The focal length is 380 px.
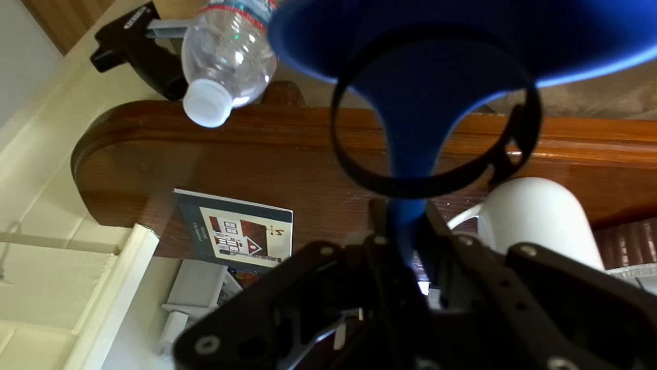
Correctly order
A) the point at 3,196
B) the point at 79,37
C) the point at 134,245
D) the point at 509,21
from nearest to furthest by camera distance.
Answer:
the point at 509,21 → the point at 134,245 → the point at 3,196 → the point at 79,37

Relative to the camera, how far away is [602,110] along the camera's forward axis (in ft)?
1.397

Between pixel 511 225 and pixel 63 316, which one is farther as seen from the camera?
pixel 63 316

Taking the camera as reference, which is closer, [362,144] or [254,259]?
[362,144]

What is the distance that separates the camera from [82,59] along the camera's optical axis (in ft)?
2.220

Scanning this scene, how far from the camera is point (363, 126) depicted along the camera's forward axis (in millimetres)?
312

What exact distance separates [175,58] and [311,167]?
170 mm

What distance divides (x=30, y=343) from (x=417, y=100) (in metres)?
0.485

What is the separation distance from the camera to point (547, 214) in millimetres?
278

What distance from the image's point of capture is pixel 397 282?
97 millimetres

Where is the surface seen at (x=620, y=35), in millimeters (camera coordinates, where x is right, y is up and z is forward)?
(69, 36, 90)

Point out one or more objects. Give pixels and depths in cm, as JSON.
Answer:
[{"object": "utensil", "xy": [416, 108], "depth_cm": 12.3}]

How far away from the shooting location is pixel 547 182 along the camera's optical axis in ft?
0.989

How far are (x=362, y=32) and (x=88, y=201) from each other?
45.0 centimetres

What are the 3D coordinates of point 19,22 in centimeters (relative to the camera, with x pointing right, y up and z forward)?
(-117.9, 62.0, 143.1)

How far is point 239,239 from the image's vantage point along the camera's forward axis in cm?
46.4

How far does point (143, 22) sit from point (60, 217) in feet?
0.923

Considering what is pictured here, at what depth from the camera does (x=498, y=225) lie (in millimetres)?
290
